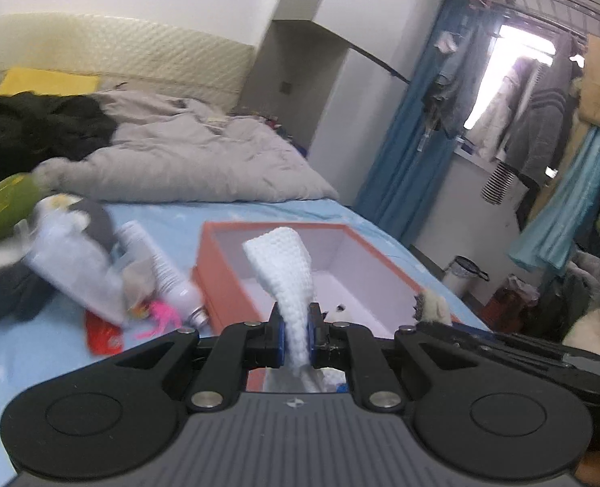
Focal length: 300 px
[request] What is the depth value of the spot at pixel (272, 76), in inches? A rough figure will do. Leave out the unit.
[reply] 76
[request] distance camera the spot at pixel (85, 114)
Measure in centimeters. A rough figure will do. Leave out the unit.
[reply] 66
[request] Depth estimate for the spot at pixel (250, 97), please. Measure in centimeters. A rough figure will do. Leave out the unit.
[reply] 193
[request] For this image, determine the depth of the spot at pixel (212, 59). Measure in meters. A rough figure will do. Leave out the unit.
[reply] 1.60
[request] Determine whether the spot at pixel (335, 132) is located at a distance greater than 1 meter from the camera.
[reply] Yes.
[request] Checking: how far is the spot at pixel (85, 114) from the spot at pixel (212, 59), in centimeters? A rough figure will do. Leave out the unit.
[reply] 123
